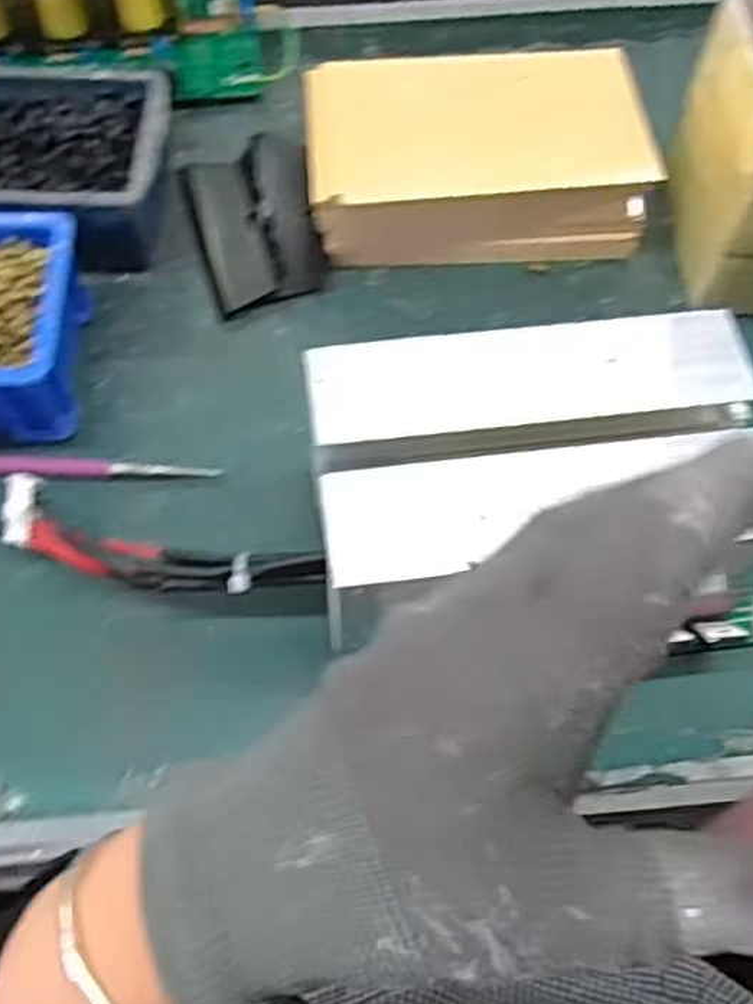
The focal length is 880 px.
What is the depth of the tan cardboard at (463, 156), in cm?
46.5
